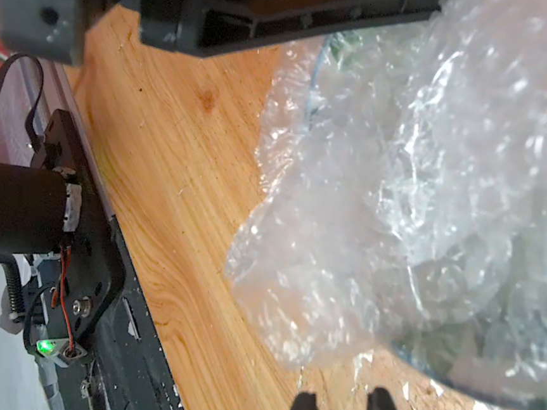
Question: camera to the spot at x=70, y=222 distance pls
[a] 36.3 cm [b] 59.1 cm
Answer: a

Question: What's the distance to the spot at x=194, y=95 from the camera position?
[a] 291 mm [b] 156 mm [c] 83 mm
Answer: a

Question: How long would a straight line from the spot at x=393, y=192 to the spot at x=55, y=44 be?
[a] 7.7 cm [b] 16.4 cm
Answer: a

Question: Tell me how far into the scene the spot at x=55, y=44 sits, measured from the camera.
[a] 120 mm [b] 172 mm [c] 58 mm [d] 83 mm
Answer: d

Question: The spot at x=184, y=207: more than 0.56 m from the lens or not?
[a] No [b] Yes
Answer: a

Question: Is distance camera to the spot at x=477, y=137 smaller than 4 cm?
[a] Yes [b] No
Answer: b

